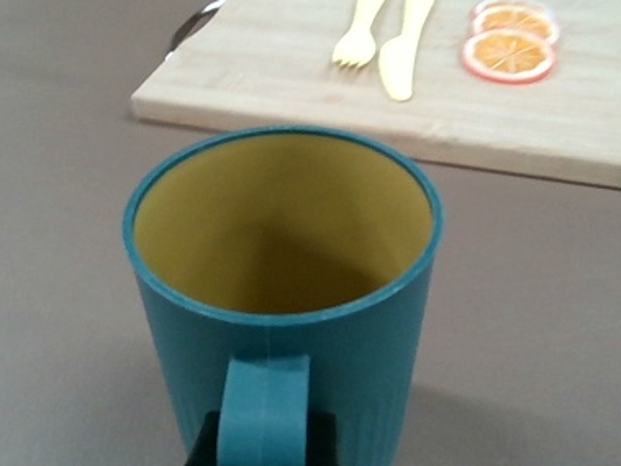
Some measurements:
What's the camera depth reading for the surface at (435, 319)? Use a full sentence. The surface at (435, 319) has a depth from the camera of 27.2 cm.
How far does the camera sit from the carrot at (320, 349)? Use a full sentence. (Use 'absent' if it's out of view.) absent
